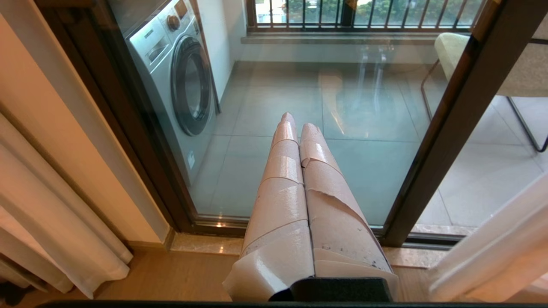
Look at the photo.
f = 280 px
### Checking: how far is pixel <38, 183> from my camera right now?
Maybe 84 centimeters.

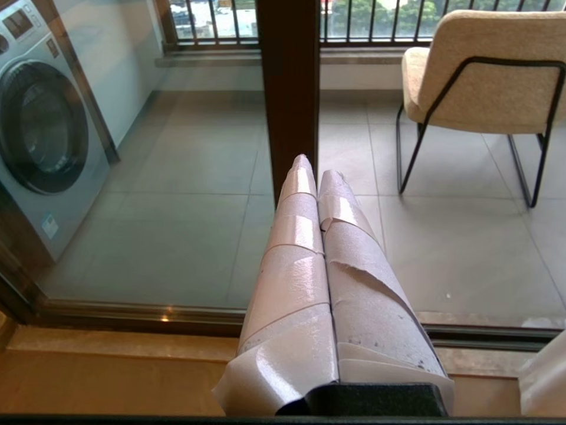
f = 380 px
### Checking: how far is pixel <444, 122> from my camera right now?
Maybe 153 centimeters.

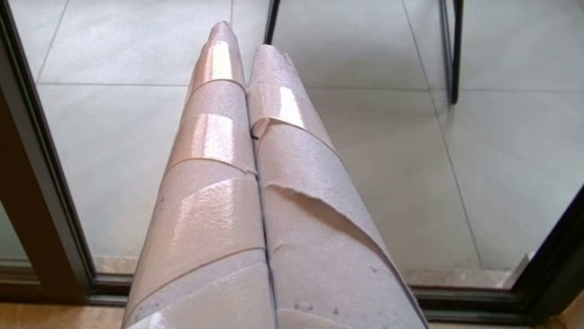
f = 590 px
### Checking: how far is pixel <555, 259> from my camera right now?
Maybe 120 centimeters.

